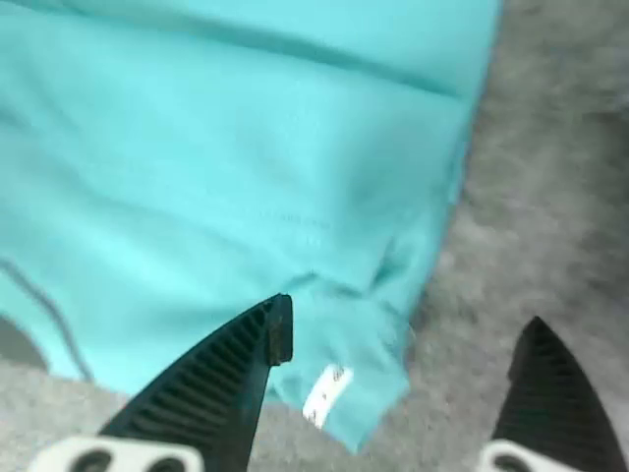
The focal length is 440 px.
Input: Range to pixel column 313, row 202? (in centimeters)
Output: approximately 15.3 cm
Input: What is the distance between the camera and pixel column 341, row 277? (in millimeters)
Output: approximately 165 mm
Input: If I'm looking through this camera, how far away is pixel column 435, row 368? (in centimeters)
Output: approximately 19.5 cm
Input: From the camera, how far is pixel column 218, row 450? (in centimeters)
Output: approximately 7.8 cm
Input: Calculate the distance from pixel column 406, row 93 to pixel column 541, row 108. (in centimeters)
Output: approximately 4.3 cm
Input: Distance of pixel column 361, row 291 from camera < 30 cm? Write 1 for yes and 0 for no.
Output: 1
